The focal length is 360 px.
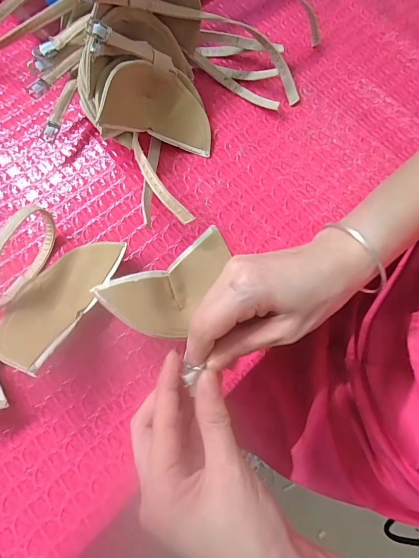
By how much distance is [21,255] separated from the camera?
315 millimetres

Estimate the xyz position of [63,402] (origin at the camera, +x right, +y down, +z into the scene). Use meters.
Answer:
(-0.115, 0.092, 0.296)

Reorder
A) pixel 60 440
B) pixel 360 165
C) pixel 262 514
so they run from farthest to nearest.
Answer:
pixel 360 165 → pixel 60 440 → pixel 262 514

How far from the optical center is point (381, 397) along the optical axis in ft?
1.223

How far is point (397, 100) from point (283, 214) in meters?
0.184

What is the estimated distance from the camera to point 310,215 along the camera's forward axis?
33.6 centimetres

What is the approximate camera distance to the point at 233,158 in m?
0.344

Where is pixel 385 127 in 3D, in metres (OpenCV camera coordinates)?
(0.178, -0.157, 0.358)

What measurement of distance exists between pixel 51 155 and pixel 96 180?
0.180 feet

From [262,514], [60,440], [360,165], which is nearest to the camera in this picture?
[262,514]

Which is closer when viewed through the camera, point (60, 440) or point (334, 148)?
point (60, 440)

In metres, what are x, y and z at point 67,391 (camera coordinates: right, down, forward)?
(-0.112, 0.084, 0.298)

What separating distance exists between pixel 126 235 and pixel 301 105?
0.225 meters

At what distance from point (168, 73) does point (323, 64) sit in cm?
17.8

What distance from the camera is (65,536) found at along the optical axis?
0.925 ft

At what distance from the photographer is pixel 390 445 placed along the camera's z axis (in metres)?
0.379

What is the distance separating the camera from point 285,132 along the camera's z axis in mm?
355

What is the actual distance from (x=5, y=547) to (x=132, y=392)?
0.417 feet

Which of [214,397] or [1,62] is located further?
[1,62]

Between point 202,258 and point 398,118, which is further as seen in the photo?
point 398,118

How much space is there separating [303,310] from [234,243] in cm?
12.3

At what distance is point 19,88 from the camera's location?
0.347 m

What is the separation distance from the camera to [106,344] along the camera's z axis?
30.7cm
